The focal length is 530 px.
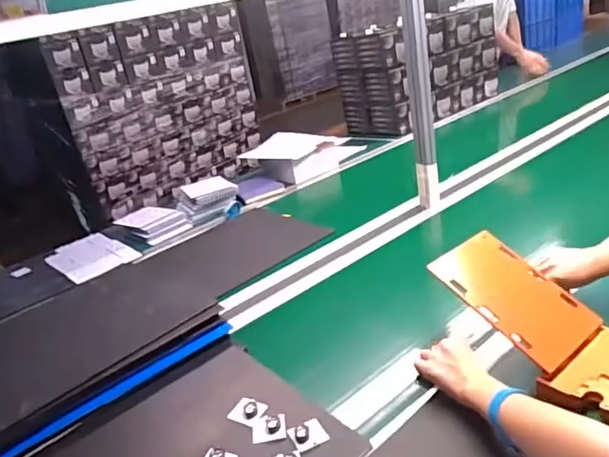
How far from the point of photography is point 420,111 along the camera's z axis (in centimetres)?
129.2

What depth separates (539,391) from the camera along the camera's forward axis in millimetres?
747

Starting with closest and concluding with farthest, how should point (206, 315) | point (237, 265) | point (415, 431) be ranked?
point (415, 431) < point (206, 315) < point (237, 265)

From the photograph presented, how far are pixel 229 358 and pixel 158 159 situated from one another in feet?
5.885

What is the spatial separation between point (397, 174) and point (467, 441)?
4.434 feet

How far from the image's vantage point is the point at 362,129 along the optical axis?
2024 mm

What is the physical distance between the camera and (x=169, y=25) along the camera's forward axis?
2.282 meters

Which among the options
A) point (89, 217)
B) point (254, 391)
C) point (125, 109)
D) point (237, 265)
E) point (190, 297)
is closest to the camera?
point (254, 391)

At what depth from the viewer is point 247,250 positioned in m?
1.367

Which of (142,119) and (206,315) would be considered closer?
(206,315)

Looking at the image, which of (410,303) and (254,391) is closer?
(254,391)

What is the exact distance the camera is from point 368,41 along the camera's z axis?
1.873 m

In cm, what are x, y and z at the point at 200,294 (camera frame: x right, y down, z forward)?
(-24.2, 15.4, 124.2)

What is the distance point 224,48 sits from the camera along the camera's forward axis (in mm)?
2493

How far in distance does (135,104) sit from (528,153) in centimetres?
160.4

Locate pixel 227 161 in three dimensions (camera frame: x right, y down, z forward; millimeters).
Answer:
(-386, -335, 2669)

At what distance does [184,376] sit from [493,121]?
6.256ft

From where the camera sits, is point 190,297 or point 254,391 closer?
point 254,391

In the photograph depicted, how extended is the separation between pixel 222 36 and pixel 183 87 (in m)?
0.305

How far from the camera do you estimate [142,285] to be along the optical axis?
3.839 ft

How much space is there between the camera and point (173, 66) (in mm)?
2369

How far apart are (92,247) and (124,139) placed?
97.7cm

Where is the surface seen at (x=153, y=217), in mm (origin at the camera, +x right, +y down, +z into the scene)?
(-445, -32, 1566)
